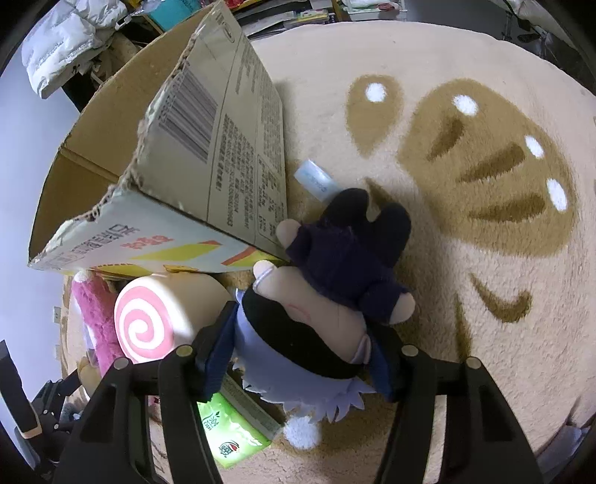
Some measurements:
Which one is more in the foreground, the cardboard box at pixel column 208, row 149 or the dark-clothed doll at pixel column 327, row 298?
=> It looks like the cardboard box is nearer.
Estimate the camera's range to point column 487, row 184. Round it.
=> About 11 centimetres from the camera.
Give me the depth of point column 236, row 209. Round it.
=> 8 centimetres, roughly.
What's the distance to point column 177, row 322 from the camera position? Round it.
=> About 10 centimetres from the camera.
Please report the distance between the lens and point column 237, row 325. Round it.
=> That's 9 centimetres.
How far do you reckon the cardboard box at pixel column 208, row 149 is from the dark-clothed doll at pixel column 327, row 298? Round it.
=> Looks like 7 centimetres.
